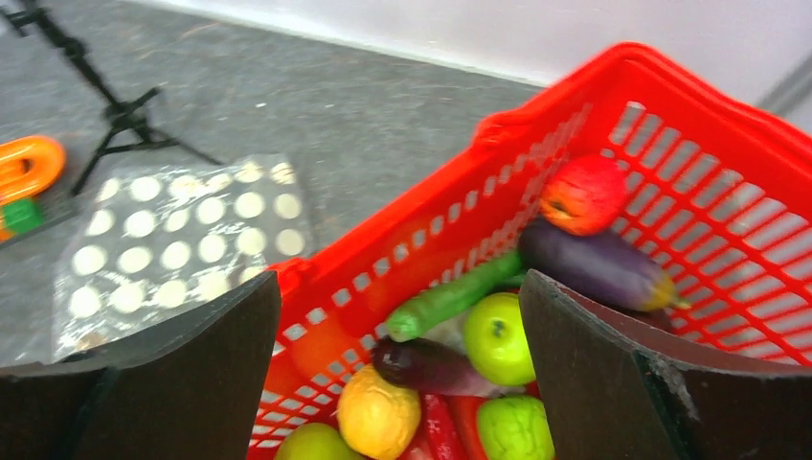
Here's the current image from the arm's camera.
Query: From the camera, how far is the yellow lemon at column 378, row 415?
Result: 13.3 in.
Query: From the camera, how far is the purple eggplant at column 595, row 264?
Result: 14.4 in.
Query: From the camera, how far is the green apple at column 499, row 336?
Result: 13.0 in.
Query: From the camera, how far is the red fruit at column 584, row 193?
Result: 12.9 in.
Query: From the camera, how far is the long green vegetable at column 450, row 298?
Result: 13.5 in.
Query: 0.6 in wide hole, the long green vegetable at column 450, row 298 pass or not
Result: No.
